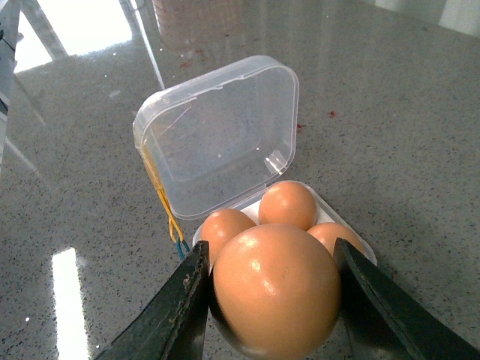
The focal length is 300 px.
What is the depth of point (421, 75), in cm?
40.1
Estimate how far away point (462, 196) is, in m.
0.259
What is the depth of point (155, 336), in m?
0.062
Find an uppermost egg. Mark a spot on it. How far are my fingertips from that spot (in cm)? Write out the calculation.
Where the fingertips would meet: pixel (264, 250), depth ≈ 10.0 cm
Uppermost egg: pixel (289, 204), depth ≈ 20.4 cm
Forward = object depth - fingertip depth = 20.4 - 10.0 = 10.4 cm
Right of the fingertips ≈ 2.5 cm
Down from the fingertips ≈ -0.8 cm
Straight-line distance = √(forward² + right² + down²) = √(10.4² + 2.5² + (-0.8)²) = 10.7 cm
